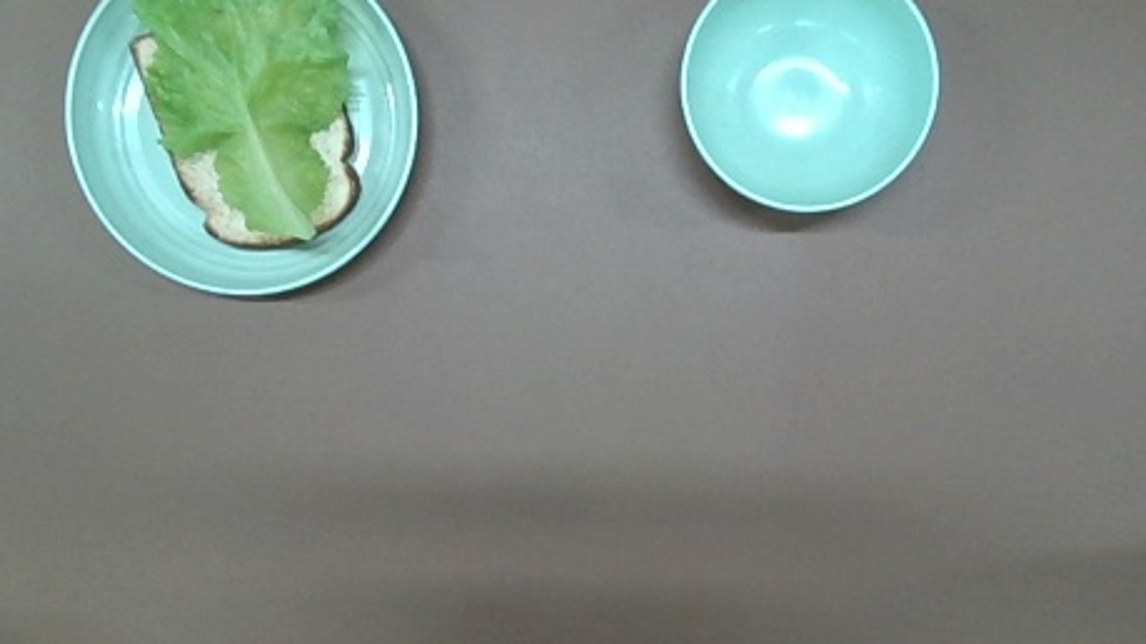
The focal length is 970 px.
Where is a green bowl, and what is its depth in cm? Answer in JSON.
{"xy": [812, 76], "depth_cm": 54.5}
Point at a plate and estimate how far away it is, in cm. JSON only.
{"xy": [133, 190], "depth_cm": 55.5}
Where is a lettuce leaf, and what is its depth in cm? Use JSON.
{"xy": [245, 78], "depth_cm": 52.9}
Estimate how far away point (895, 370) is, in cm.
56.9
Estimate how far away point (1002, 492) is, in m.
0.574
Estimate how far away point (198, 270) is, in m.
0.557
